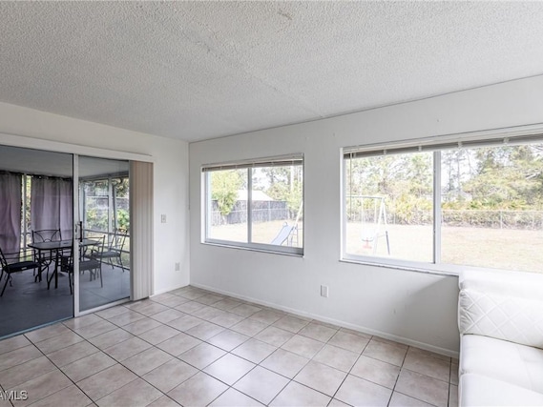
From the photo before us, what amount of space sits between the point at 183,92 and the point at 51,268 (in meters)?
2.66

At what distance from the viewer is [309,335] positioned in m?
2.85

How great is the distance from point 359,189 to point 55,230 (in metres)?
3.54

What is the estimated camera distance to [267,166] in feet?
12.3

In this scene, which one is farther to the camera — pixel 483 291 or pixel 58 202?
pixel 58 202

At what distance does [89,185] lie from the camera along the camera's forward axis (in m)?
3.39

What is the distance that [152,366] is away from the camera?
2272 mm

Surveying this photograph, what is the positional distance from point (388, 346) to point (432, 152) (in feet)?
6.35

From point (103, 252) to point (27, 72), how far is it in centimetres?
233

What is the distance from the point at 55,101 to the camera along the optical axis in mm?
2642

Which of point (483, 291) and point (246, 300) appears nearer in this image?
point (483, 291)

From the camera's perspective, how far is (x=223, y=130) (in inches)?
148

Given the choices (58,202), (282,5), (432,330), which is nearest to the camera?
(282,5)

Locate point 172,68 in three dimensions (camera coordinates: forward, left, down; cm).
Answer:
(200, 74, -101)

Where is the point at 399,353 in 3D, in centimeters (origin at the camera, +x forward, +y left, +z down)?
(252, -118, 139)

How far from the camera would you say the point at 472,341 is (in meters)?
1.86

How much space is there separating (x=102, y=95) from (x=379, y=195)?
9.65 ft

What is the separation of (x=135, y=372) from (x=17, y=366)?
3.37 feet

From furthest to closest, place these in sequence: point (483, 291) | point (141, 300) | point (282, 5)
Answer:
point (141, 300) → point (483, 291) → point (282, 5)

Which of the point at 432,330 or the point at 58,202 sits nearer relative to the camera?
the point at 432,330

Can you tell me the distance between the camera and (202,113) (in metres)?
3.06

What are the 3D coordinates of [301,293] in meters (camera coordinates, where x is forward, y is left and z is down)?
(3.36, -0.36, 1.11)

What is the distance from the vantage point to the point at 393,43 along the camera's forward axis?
5.62 ft
